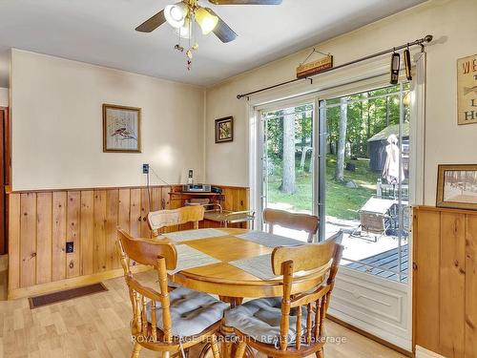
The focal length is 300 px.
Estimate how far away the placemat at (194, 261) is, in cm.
154.3
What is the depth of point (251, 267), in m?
1.450
